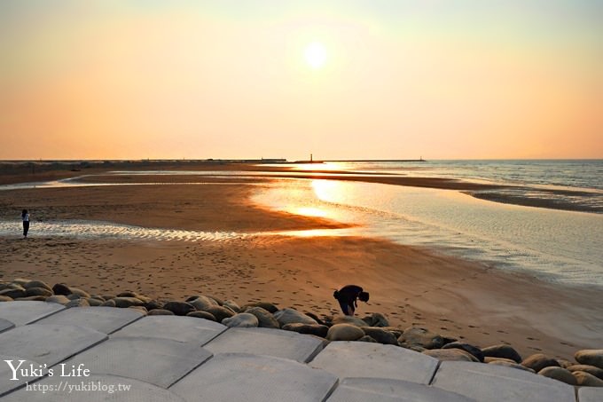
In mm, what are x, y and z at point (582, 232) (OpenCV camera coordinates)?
(11615, 1284, 18188)

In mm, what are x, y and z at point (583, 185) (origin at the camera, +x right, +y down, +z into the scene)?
(30527, -1629, 47500)

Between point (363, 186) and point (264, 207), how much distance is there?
2337 centimetres

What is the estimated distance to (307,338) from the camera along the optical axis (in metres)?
5.37

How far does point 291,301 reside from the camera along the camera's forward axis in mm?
8805

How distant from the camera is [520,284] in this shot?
10438 millimetres

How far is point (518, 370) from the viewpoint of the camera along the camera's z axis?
4637 mm

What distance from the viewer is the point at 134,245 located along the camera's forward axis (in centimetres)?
1401

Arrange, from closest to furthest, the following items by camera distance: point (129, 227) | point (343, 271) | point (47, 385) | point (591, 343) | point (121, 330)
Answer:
point (47, 385) → point (121, 330) → point (591, 343) → point (343, 271) → point (129, 227)

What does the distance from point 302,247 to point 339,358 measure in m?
9.41

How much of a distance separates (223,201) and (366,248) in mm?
15943

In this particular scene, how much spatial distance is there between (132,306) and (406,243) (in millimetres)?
10405

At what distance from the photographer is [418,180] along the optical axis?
5797 centimetres

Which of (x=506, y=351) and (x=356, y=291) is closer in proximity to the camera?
(x=506, y=351)

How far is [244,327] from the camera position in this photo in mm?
5801

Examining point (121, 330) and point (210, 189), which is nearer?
point (121, 330)

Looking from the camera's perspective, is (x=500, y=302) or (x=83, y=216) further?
(x=83, y=216)

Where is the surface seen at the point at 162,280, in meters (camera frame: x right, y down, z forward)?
(-3.16, 1.81, 9.99)

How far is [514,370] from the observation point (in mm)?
4637

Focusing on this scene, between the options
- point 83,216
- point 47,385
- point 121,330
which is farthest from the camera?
point 83,216

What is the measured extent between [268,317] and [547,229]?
16737 mm

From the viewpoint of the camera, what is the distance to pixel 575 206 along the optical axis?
27.9 m

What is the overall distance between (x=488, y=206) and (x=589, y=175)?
184ft
